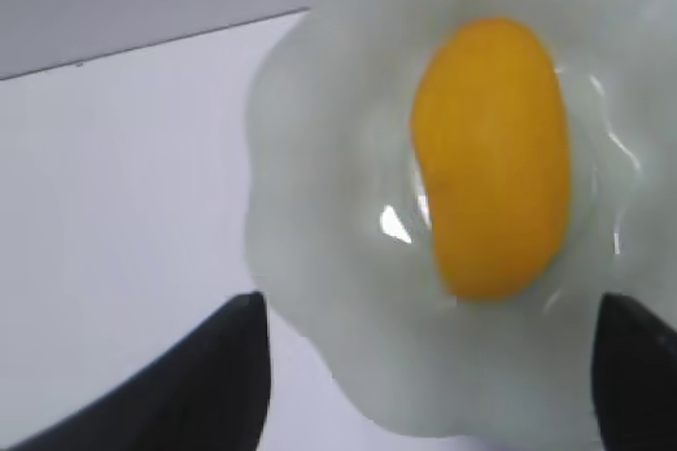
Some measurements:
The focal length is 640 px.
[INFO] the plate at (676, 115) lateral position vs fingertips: Right 106 mm
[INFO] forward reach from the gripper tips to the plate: 159 mm
